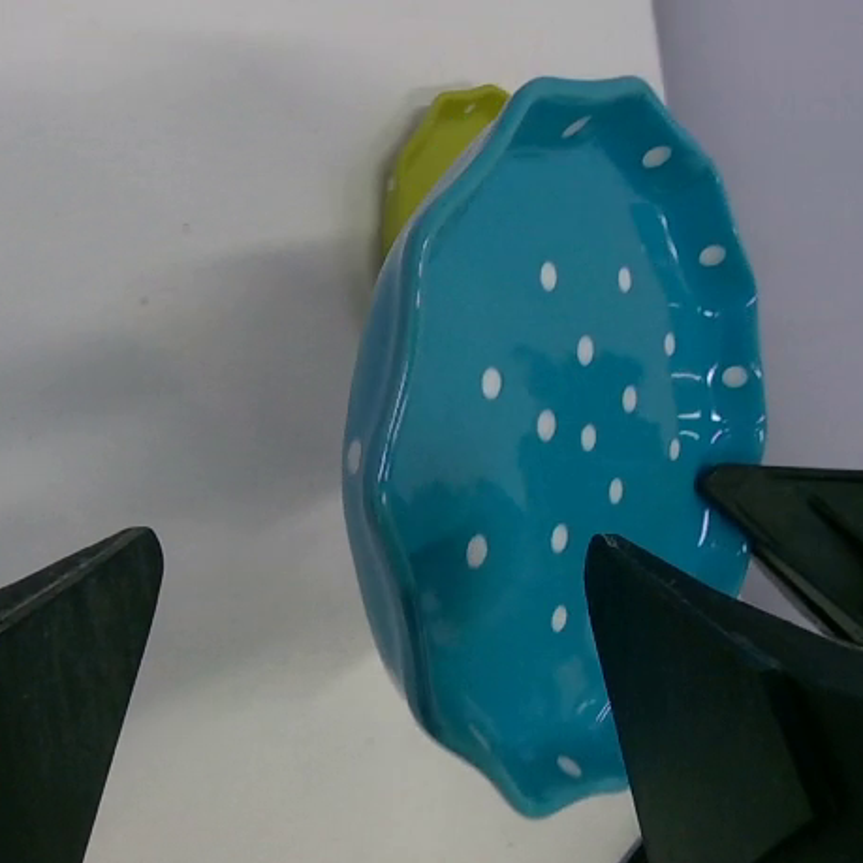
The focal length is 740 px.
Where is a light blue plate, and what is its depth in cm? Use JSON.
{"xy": [555, 367], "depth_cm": 19.8}
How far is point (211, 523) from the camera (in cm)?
31.6
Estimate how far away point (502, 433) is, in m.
0.183
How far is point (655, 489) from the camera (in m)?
0.247
